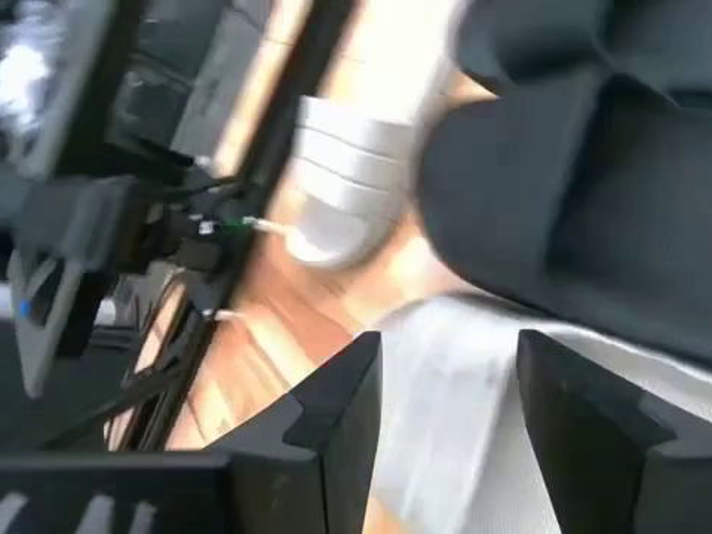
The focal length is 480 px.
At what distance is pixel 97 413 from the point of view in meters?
0.52

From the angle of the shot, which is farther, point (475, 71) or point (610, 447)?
point (475, 71)

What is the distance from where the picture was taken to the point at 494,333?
16.4 cm

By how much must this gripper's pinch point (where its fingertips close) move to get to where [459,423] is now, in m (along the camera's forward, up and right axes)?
(0.052, -0.034, 0.012)

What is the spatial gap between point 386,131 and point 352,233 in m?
0.08

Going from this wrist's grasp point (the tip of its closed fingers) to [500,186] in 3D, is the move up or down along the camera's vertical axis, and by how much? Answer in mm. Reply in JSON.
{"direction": "up", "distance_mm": 49}

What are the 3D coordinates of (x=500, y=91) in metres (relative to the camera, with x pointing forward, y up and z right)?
(0.196, 0.074, 0.061)

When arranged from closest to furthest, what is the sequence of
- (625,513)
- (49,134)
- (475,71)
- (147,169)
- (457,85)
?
1. (625,513)
2. (475,71)
3. (457,85)
4. (49,134)
5. (147,169)

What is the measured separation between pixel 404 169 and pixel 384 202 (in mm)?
27

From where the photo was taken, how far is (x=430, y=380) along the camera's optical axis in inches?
6.96

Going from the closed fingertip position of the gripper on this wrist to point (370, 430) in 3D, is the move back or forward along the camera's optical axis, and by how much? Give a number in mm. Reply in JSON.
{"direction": "back", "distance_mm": 19}

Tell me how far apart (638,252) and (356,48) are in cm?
37.6

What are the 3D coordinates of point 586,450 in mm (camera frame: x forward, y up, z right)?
(70, -28, 35)

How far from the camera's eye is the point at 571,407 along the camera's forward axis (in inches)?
2.92

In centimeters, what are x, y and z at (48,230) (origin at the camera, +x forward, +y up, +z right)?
(43.1, 3.0, -25.6)

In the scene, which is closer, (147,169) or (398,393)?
(398,393)

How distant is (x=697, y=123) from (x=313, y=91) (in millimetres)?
401

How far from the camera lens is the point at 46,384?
85.2 cm

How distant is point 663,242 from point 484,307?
0.07 meters

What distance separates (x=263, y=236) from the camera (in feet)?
1.69

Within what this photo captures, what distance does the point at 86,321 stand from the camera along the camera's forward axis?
0.87m

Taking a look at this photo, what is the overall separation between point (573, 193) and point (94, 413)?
20.51 inches

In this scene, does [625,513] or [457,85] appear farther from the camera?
[457,85]

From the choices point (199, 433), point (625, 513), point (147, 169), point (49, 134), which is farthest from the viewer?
point (147, 169)

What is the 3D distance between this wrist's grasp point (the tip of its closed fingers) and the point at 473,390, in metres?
0.06

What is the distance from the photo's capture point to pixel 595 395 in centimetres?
7.0

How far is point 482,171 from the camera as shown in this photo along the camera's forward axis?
0.19m
